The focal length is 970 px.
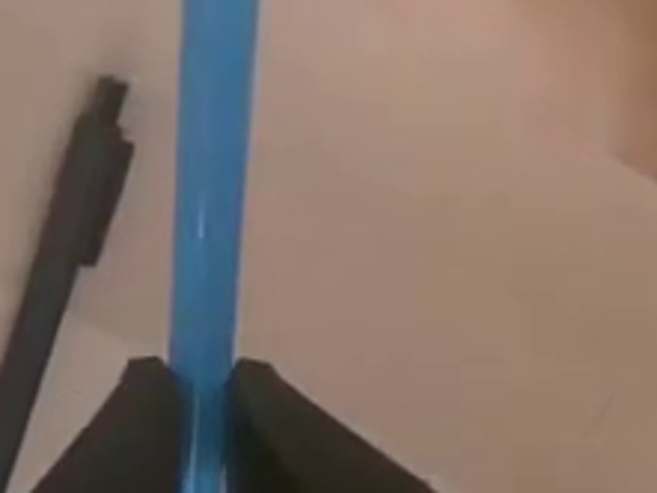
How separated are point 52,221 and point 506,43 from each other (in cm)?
10.6

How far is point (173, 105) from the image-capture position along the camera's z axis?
20.3 centimetres

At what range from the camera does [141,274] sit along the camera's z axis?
0.708 ft

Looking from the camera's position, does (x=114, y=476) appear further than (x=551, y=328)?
No

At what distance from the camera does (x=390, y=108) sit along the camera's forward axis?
217 millimetres

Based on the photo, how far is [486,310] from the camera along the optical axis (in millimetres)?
244

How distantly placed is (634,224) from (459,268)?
0.043m

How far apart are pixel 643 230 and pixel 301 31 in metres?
0.099

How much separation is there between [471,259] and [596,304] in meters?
0.036

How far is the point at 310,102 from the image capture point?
0.212 meters

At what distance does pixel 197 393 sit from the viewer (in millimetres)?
98

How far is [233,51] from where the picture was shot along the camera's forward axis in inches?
3.46

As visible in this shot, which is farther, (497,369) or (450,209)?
(497,369)

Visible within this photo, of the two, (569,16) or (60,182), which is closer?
(60,182)

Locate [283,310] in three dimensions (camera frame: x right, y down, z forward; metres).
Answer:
(-0.011, 0.015, 0.229)

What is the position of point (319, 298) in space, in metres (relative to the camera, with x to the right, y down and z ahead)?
(-0.003, 0.012, 0.231)

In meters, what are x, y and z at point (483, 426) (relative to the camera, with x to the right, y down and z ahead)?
(0.037, 0.046, 0.257)

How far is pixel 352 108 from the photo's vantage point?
0.215 m

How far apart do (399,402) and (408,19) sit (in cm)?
9.4

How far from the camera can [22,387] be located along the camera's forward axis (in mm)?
214

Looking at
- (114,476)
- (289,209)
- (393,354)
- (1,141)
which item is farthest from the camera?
(393,354)

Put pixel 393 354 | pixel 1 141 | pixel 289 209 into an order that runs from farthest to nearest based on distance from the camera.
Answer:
pixel 393 354 > pixel 289 209 > pixel 1 141
